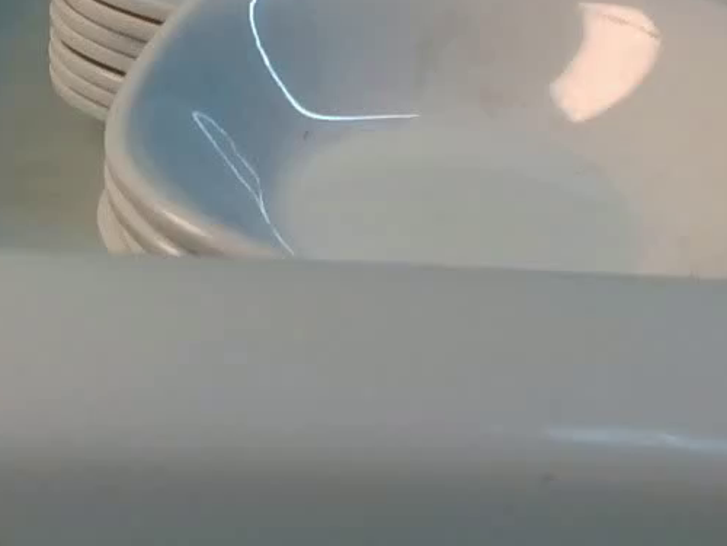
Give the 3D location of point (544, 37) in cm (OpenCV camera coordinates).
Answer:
(3.8, -5.0, 27.8)

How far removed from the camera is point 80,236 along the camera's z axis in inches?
15.53

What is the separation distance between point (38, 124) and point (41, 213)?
0.054 m

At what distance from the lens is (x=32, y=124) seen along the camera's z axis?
1.458 ft

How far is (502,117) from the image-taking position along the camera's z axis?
0.276 meters

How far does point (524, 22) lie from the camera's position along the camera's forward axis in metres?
0.279

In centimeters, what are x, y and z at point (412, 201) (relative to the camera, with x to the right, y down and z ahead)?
(0.9, -1.4, 25.3)

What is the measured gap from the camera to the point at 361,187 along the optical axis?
256mm

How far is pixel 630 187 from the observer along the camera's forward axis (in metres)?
0.252

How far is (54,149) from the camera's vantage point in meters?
0.430

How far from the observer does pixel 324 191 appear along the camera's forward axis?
0.254 metres

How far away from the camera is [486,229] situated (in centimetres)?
24.6

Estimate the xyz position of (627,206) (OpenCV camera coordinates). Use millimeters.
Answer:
(50, -13, 250)

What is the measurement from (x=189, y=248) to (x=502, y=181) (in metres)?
0.078
